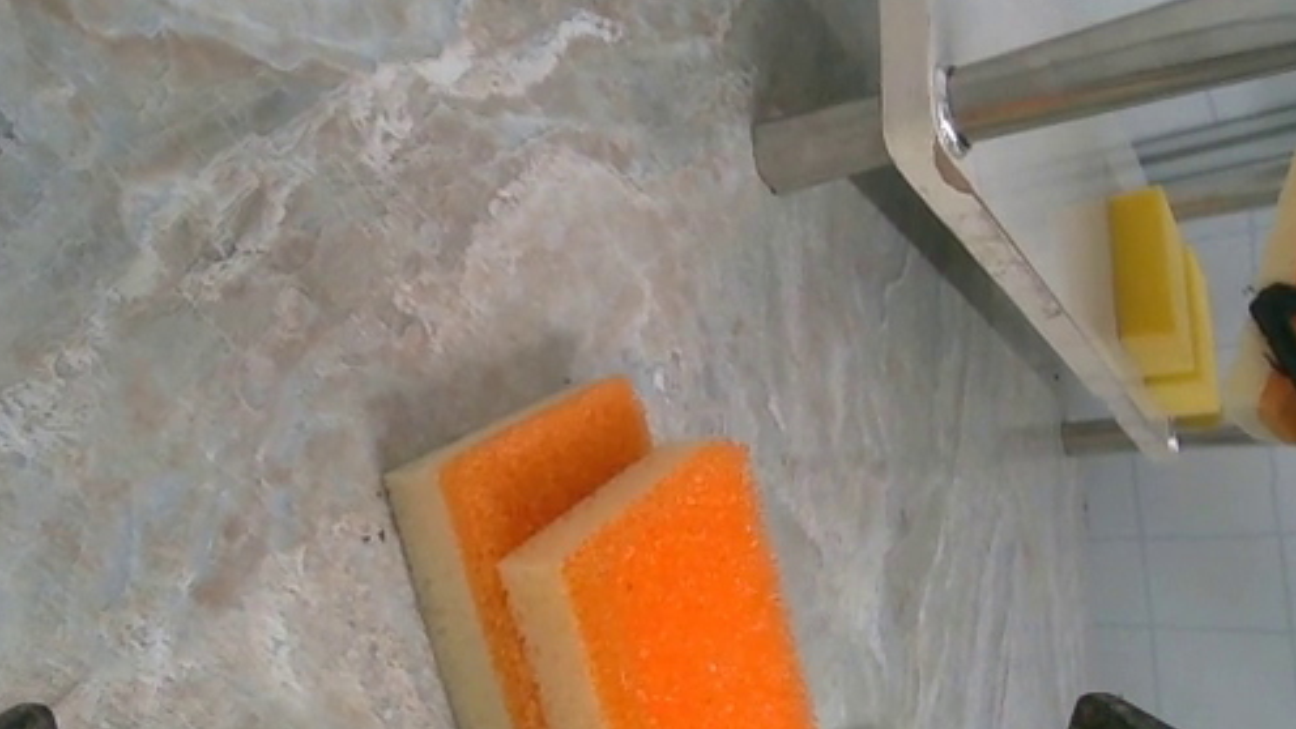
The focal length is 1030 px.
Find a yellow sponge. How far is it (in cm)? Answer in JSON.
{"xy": [1150, 283], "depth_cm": 54.1}
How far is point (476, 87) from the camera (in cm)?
24.4
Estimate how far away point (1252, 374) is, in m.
0.408
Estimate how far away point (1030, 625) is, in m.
0.584
